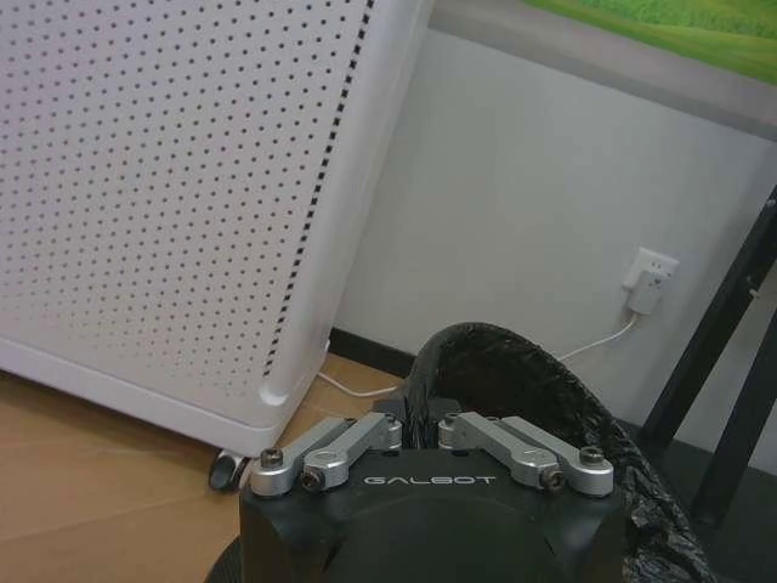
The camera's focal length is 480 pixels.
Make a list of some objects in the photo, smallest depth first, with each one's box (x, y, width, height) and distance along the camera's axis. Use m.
white perforated metal cabinet: [0, 0, 431, 455]; 0.493 m
black metal frame: [637, 187, 140, 339]; 0.807 m
white power adapter: [628, 270, 41, 45]; 0.913 m
white wall socket: [623, 247, 56, 43]; 0.928 m

